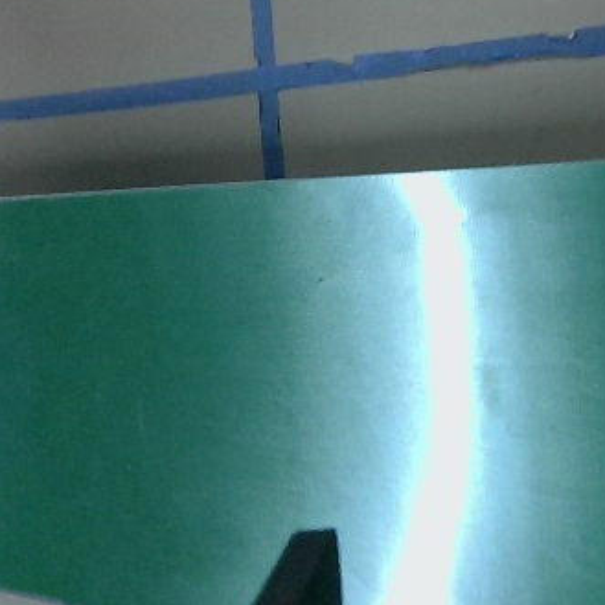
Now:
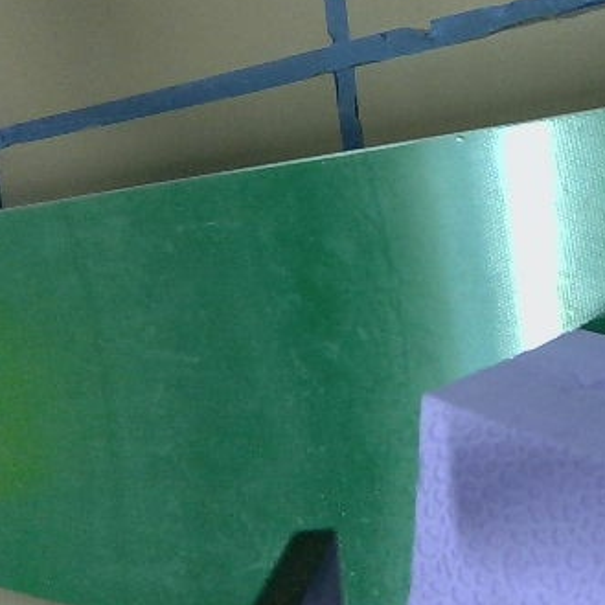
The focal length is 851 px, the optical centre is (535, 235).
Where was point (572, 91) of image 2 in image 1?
[480, 132]
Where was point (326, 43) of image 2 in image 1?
[252, 65]
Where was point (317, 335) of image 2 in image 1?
[240, 343]
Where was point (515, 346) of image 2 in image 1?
[422, 363]
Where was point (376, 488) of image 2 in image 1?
[289, 481]
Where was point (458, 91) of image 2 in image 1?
[377, 122]
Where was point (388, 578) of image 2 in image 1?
hidden
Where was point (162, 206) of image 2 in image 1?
[93, 216]
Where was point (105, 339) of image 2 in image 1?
[26, 335]
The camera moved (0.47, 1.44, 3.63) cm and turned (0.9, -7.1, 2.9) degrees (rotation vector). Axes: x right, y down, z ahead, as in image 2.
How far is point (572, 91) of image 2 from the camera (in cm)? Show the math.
Match in image 1: (480, 132)
Lens distortion: small
With the camera's turn undone = (480, 132) rotated by (-0.9, 7.1, -2.9) degrees = (581, 146)
Disparity in y = 146 - 91 = 55 px
Pixels from centre = 146 - 235 = -89 px
Depth = (focal length * move down - pixels from centre * move ahead) / disparity = (851 * 1.44 - (-89) * 3.63) / 55 = (1225.44 - (-323.07)) / 55 = 1548.51 / 55 = 28.2 cm
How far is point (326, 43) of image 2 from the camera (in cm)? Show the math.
Match in image 1: (252, 65)
Lens distortion: small
With the camera's turn undone = (252, 65) rotated by (-0.9, 7.1, -2.9) degrees = (358, 96)
Disparity in y = 96 - 43 = 53 px
Pixels from centre = 96 - 235 = -139 px
Depth = (focal length * move down - pixels from centre * move ahead) / disparity = (851 * 1.44 - (-139) * 3.63) / 53 = (1225.44 - (-504.57)) / 53 = 1730.01 / 53 = 32.6 cm
